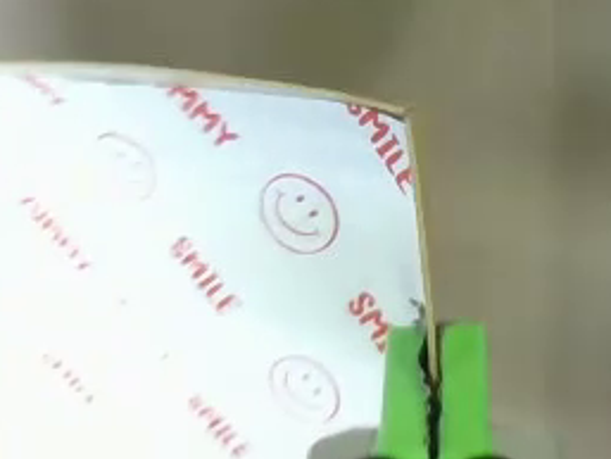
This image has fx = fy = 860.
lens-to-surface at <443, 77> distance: 0.216 metres
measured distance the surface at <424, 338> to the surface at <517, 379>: 0.133 metres
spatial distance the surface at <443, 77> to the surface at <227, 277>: 0.086 metres
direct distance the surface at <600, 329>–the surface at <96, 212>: 0.150 metres
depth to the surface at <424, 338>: 0.136 metres
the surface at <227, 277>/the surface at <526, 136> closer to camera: the surface at <227, 277>
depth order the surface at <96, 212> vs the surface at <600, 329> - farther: the surface at <600, 329>
